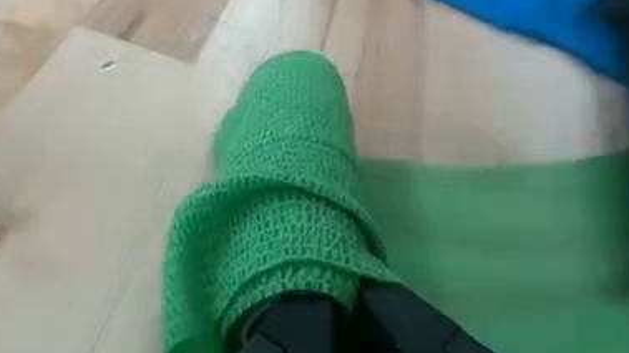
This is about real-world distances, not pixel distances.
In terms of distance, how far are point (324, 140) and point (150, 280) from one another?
6.1 centimetres

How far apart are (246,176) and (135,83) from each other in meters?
0.10

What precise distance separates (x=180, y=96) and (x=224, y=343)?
0.11m

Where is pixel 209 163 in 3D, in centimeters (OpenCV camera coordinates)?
(-3.3, -0.4, 16.8)

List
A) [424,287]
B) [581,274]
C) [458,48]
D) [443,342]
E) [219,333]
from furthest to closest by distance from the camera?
[458,48], [581,274], [424,287], [219,333], [443,342]

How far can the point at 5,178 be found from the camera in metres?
0.14

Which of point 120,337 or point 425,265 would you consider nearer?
point 120,337

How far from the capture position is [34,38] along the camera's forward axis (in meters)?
0.18

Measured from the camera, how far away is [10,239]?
0.438 feet

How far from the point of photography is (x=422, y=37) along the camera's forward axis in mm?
251

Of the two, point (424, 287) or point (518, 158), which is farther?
point (518, 158)

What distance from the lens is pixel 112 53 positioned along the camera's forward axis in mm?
187

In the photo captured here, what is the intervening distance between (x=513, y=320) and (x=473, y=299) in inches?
0.52

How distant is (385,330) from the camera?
0.07 metres

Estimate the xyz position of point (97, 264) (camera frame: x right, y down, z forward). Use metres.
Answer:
(-0.057, 0.023, 0.136)

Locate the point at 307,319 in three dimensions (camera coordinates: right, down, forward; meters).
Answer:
(-0.001, 0.020, 0.077)

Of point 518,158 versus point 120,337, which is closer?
point 120,337

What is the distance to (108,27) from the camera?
0.642ft

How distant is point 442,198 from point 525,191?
37 millimetres

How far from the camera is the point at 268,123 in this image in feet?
0.39

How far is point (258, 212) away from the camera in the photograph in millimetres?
99

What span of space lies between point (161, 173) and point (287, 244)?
81mm

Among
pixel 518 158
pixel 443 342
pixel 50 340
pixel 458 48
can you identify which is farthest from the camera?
pixel 458 48
